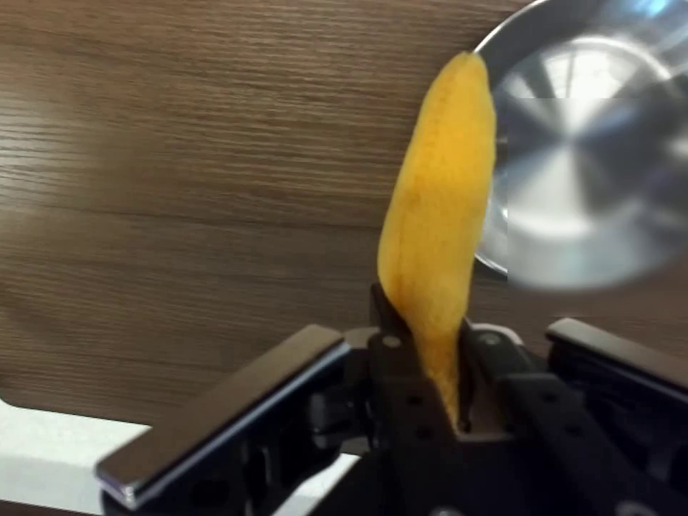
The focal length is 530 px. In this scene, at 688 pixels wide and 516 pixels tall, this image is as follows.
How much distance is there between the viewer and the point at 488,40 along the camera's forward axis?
9.54 inches

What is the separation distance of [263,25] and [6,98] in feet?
0.484

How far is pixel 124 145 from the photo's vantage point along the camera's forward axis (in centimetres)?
28.4

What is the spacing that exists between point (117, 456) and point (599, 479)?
76mm

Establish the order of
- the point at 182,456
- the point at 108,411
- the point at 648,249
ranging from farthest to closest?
the point at 108,411 > the point at 648,249 > the point at 182,456

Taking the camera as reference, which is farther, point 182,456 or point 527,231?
point 527,231

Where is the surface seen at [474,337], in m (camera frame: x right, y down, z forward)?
(0.032, 0.020, 0.130)

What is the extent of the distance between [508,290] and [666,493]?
0.745 feet

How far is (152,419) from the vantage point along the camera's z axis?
0.349m

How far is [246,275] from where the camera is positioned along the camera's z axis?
30.6cm

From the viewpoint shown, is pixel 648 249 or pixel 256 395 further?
pixel 648 249

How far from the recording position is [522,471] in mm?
89

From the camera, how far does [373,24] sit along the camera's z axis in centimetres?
25.2

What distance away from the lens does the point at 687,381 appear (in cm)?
10.9

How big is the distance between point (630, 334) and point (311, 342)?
24.4cm

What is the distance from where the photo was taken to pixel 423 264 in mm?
134

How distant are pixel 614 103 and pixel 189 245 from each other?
0.233 m

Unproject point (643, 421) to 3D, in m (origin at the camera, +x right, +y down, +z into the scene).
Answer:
(0.060, 0.033, 0.107)

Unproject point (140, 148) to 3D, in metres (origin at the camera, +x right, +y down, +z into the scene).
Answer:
(-0.111, -0.060, 0.284)

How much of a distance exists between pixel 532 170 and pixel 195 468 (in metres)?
0.232

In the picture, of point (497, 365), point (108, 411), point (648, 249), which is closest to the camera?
point (497, 365)

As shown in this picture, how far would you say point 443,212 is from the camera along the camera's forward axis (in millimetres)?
133
